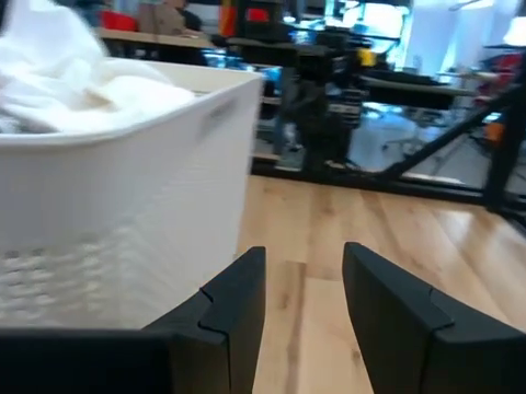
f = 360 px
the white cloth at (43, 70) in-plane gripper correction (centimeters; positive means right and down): -17.3, -5.7
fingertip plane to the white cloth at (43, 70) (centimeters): 16.5
